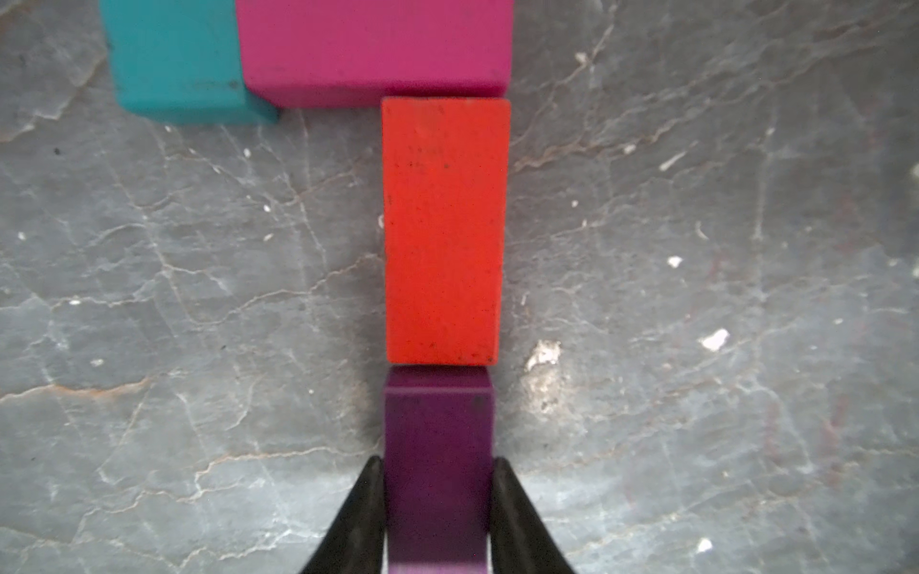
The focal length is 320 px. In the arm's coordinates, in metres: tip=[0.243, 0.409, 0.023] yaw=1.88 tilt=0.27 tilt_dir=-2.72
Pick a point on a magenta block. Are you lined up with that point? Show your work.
Magenta block: pixel (372, 49)
Spot straight below the gripper: (447, 471)
Offset right in the picture ≈ -0.017 m
Offset up in the picture ≈ 0.102 m
Picture right, in the arm's axes = (cos(yaw), sin(yaw)) = (cos(1.88), sin(1.88)) = (-0.304, 0.953)
Picture up, in the arm's axes = (-sin(yaw), cos(yaw)) = (-0.953, -0.304)
Move = offset right · picture right + offset up · picture up = -0.017 · (-0.304, 0.953) + 0.102 · (-0.953, -0.304) = (-0.092, -0.047) m
Goal = tip + move = (0.243, 0.409) + (-0.092, -0.047) = (0.151, 0.362) m
Length of the move = √((-0.092)² + (-0.047)²) = 0.103 m
Lined up (within 0.02 m)? 0.103 ≥ 0.02, so no
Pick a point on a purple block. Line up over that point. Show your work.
Purple block: pixel (437, 437)
Spot straight below the gripper: (447, 471)
Offset right in the picture ≈ -0.003 m
Offset up in the picture ≈ 0.018 m
Picture right, in the arm's axes = (cos(yaw), sin(yaw)) = (cos(1.88), sin(1.88)) = (-0.304, 0.953)
Picture up, in the arm's axes = (-sin(yaw), cos(yaw)) = (-0.953, -0.304)
Move = offset right · picture right + offset up · picture up = -0.003 · (-0.304, 0.953) + 0.018 · (-0.953, -0.304) = (-0.016, -0.008) m
Goal = tip + move = (0.243, 0.409) + (-0.016, -0.008) = (0.227, 0.401) m
Length of the move = √((-0.016)² + (-0.008)²) = 0.018 m
Lined up before moving (within 0.02 m)? 0.018 < 0.02, so yes
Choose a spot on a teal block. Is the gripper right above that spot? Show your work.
Teal block: pixel (174, 60)
Spot straight below the gripper: (447, 471)
Offset right in the picture ≈ -0.062 m
Offset up in the picture ≈ 0.101 m
Picture right, in the arm's axes = (cos(yaw), sin(yaw)) = (cos(1.88), sin(1.88)) = (-0.304, 0.953)
Picture up, in the arm's axes = (-sin(yaw), cos(yaw)) = (-0.953, -0.304)
Move = offset right · picture right + offset up · picture up = -0.062 · (-0.304, 0.953) + 0.101 · (-0.953, -0.304) = (-0.077, -0.090) m
Goal = tip + move = (0.243, 0.409) + (-0.077, -0.090) = (0.166, 0.319) m
Length of the move = √((-0.077)² + (-0.090)²) = 0.118 m
Lined up (within 0.02 m)? 0.118 ≥ 0.02, so no
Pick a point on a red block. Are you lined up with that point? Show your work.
Red block: pixel (442, 228)
Spot straight below the gripper: (447, 471)
Offset right in the picture ≈ -0.002 m
Offset up in the picture ≈ 0.066 m
Picture right, in the arm's axes = (cos(yaw), sin(yaw)) = (cos(1.88), sin(1.88)) = (-0.304, 0.953)
Picture up, in the arm's axes = (-sin(yaw), cos(yaw)) = (-0.953, -0.304)
Move = offset right · picture right + offset up · picture up = -0.002 · (-0.304, 0.953) + 0.066 · (-0.953, -0.304) = (-0.062, -0.022) m
Goal = tip + move = (0.243, 0.409) + (-0.062, -0.022) = (0.181, 0.387) m
Length of the move = √((-0.062)² + (-0.022)²) = 0.066 m
Lined up (within 0.02 m)? 0.066 ≥ 0.02, so no
